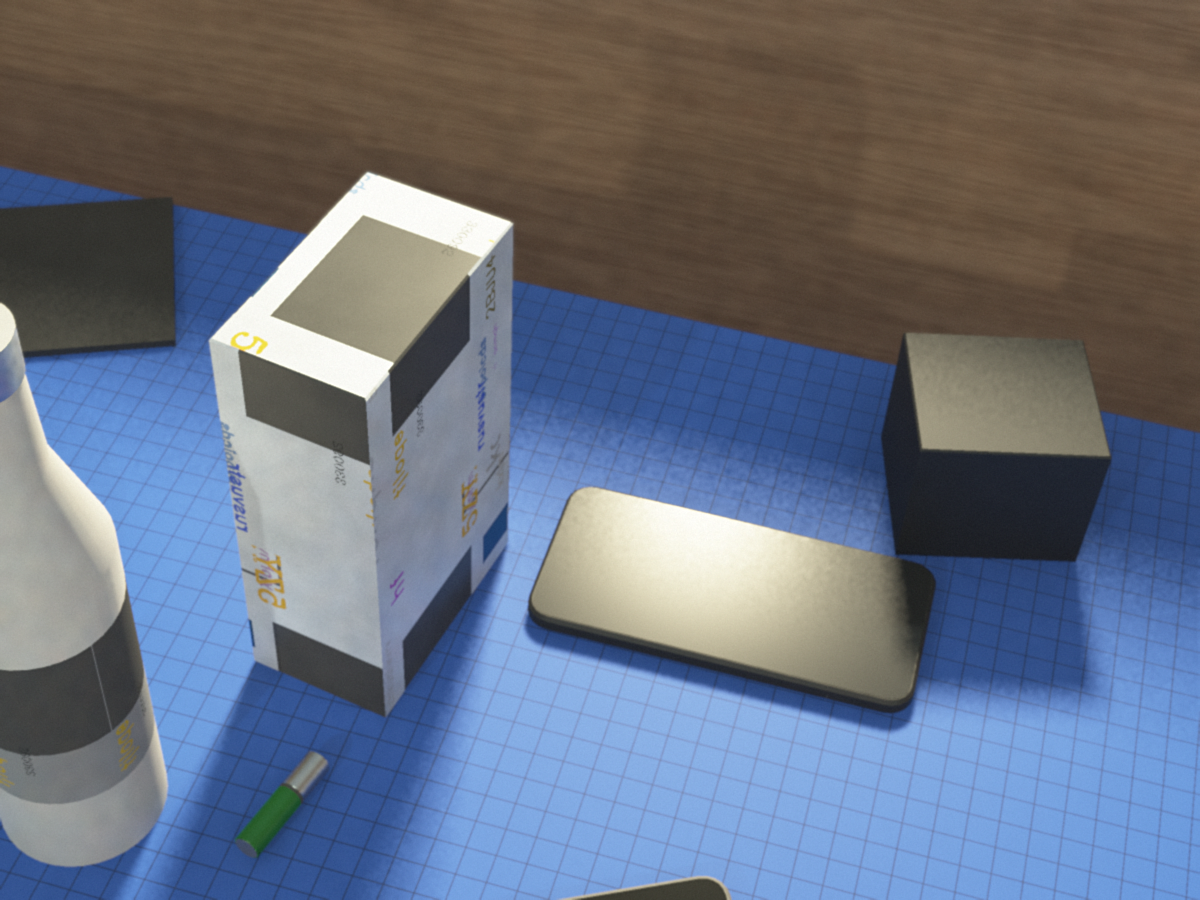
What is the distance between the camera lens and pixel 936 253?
1.052m

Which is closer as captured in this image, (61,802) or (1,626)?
(1,626)

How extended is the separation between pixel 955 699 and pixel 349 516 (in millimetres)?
256

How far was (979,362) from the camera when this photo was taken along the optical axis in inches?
30.90

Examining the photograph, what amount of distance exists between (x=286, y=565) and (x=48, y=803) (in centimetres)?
11.5

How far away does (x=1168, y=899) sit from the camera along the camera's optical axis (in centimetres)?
68.7

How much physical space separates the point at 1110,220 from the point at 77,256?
0.528 meters

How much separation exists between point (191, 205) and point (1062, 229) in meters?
0.530

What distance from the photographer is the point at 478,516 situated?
743 mm

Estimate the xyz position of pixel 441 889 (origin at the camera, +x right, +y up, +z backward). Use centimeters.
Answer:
(-5.6, -15.6, -67.7)

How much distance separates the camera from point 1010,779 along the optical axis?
720 millimetres

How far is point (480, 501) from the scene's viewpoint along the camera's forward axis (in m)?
0.739

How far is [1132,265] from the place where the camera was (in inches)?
40.23

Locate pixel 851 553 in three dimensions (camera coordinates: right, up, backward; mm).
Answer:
(104, -43, -784)

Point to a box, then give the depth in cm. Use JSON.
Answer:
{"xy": [992, 447], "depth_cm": 75.1}

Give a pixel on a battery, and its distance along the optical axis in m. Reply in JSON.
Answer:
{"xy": [282, 804], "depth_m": 0.686}

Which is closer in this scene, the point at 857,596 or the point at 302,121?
the point at 857,596

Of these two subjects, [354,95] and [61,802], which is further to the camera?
[354,95]

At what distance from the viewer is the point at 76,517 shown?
58.0 centimetres
